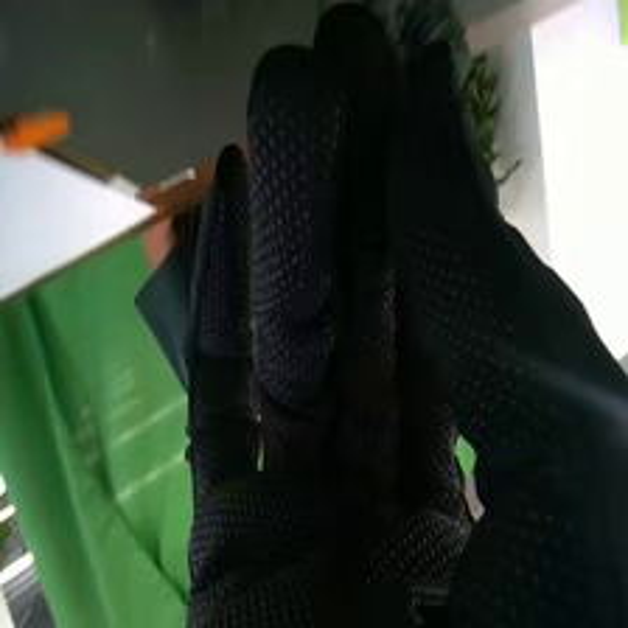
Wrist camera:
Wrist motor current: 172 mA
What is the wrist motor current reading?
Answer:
172 mA
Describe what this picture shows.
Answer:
Black gloves with a dotted texture fill the middle of the view, with green fabric on the left, leaves near the top and a bright white area on the right.
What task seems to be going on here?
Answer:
Unclear; black gloves held near the camera
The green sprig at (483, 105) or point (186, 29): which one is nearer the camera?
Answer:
Point (186, 29)
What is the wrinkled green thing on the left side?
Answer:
It is a piece of green fabric.
